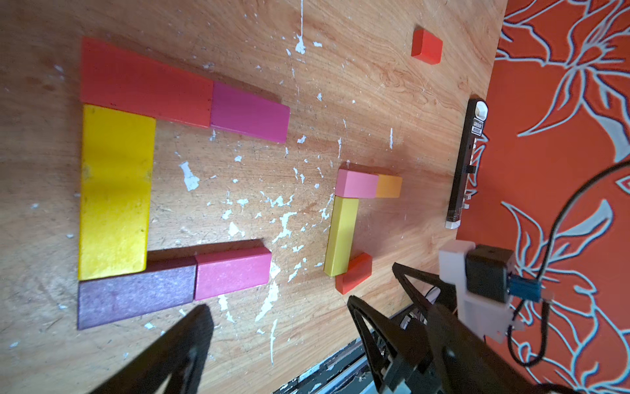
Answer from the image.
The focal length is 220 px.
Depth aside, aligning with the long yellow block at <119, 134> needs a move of 11 cm left and 6 cm up.
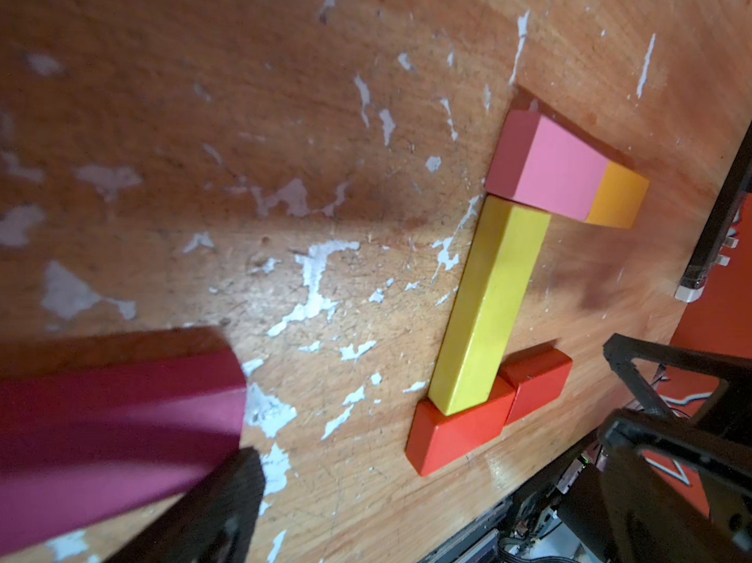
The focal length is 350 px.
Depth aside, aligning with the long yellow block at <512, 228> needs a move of 3 cm right and 4 cm up.
